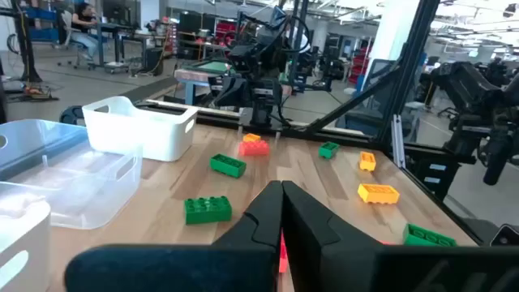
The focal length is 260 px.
For it to be horizontally centred in the picture, the green block near x=418, y=236 would have to travel to the left.
The green brick near x=208, y=210 sits, compared with the green block near x=418, y=236, to the left in the photo.
Since the orange block near x=381, y=194 won't move, the green brick near x=208, y=210 must go to the right in the image to meet it.
